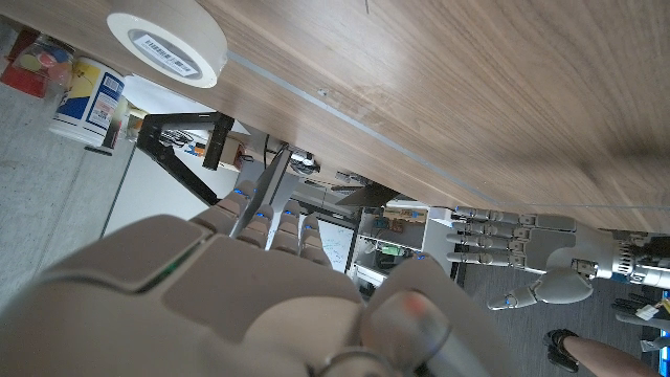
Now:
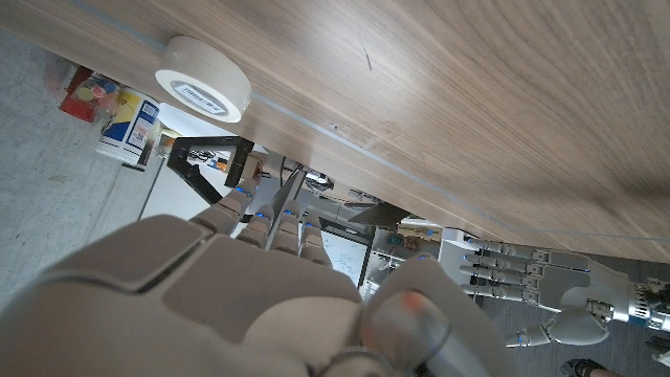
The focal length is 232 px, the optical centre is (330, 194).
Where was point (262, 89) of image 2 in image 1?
[240, 47]
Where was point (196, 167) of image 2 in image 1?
[170, 148]
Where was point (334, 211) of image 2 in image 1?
[320, 196]
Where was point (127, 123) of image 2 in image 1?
[85, 98]
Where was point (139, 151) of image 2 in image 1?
[103, 131]
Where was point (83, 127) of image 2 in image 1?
[33, 104]
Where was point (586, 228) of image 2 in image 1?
[573, 199]
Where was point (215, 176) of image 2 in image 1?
[192, 160]
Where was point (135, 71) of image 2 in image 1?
[87, 28]
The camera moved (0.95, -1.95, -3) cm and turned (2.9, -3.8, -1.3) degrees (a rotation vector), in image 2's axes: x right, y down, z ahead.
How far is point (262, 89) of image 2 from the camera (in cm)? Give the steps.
Same point in image 1: (240, 47)
Lens distortion: small, but non-square pixels can throw off triangulation
Depth ≈ 35.9 cm
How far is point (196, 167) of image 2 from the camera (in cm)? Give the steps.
Same point in image 1: (170, 148)
Lens distortion: small
Without the rotation = (170, 148) rotated by (-2.9, 3.8, 1.3) degrees = (194, 158)
Shift in y = 158 − 167 = -9 px, too small to triangulate
Depth ≈ 77.1 cm
